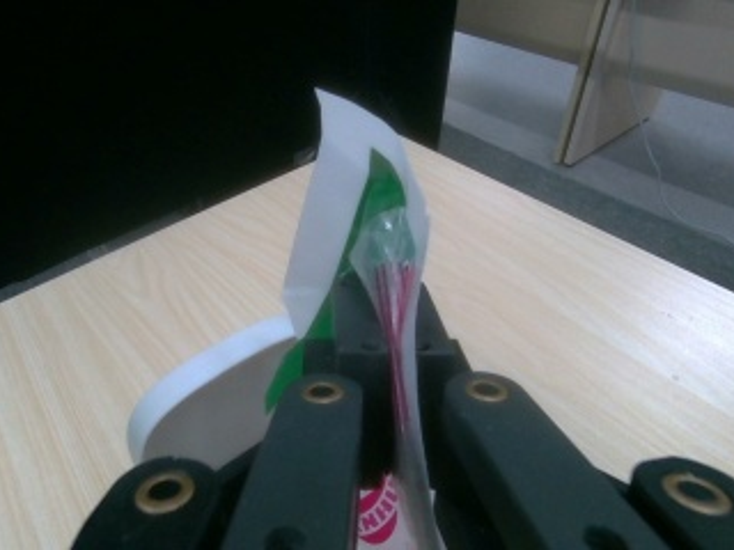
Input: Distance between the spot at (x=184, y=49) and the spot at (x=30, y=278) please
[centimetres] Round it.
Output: Around 51 centimetres, point to point.
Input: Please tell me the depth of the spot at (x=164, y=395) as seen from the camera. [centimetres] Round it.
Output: 13 centimetres, roughly.
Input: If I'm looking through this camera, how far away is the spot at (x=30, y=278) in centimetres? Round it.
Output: It's 88 centimetres away.
